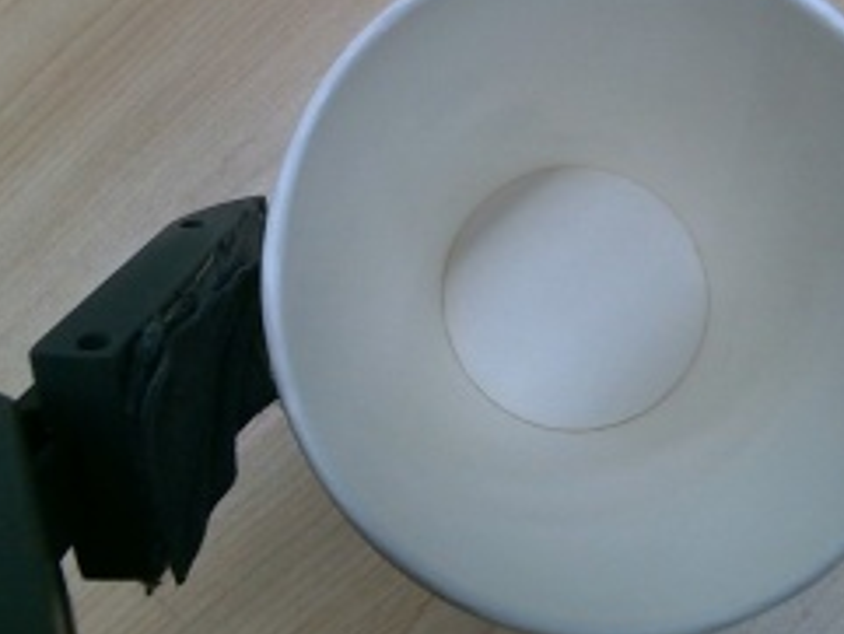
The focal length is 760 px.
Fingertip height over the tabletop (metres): 0.049
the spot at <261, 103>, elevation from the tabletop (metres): 0.000
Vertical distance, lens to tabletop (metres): 0.160
